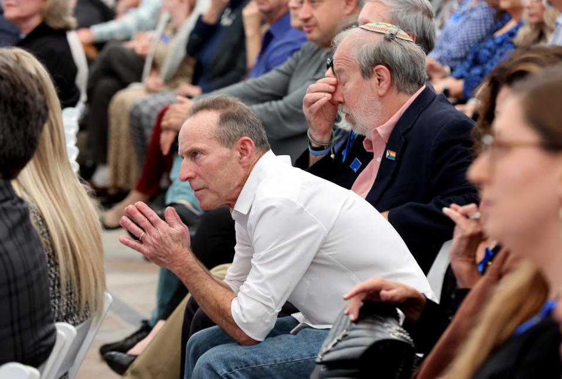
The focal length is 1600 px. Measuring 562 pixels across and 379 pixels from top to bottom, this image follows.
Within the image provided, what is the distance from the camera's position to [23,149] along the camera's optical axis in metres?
3.76

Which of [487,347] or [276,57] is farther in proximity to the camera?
[276,57]

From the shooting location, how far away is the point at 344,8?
25.8 ft

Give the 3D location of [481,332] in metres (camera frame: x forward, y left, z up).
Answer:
(3.03, -0.38, -0.27)

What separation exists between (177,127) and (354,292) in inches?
224

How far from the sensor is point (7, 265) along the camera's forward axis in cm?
360

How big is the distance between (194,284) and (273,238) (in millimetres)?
374

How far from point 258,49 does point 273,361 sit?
21.8ft

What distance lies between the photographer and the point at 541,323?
2891mm

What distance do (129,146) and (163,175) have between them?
1.77 meters

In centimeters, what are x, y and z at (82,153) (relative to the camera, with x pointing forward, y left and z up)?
(1463, 181, 33)

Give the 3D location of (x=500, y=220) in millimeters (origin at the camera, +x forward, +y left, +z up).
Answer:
(2811, -384, -54)

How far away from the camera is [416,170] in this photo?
5520mm

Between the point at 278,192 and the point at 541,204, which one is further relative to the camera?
the point at 278,192

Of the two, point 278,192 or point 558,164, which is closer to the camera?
point 558,164

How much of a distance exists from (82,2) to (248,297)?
11.7 metres

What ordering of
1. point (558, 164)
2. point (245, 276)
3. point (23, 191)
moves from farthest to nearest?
point (245, 276) > point (23, 191) > point (558, 164)

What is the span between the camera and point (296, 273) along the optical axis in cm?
456

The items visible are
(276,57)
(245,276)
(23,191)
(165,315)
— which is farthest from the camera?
(276,57)

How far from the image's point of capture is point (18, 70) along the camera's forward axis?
396 cm

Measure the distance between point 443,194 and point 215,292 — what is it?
41.5 inches

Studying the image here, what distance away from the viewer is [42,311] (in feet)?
12.7

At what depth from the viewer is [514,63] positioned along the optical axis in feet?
13.8
